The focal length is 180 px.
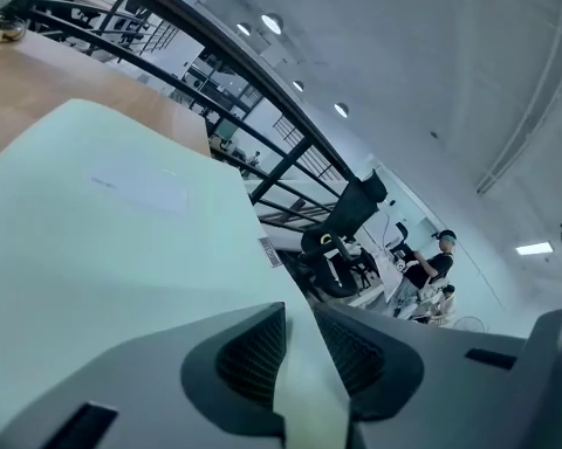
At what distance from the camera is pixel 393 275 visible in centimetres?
128.8

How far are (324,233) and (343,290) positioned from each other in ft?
1.49

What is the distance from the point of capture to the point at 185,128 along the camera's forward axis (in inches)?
16.69

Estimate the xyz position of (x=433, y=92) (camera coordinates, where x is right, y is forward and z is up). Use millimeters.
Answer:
(2860, 2142, 2551)

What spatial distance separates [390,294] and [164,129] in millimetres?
1638

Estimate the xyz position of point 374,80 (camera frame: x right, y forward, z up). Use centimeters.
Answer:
(224.4, 328.5, 366.4)

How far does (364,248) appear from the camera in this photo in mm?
1454

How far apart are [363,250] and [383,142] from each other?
4.55 m

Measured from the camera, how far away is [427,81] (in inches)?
80.30

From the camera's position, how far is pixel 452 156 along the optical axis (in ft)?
9.81

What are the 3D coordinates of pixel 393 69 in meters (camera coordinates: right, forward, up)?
(2.278, 2.497, 3.289)

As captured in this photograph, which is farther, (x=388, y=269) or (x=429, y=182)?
(x=429, y=182)

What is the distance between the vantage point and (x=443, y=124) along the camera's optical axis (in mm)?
2555

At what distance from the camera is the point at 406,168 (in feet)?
13.21

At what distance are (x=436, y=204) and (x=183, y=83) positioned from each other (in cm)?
526.3

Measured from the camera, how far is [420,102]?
264.9cm

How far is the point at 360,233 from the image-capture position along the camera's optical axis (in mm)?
1554

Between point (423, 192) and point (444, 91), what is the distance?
2582mm

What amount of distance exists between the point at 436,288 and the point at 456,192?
3.54 meters

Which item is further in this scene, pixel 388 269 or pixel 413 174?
pixel 413 174
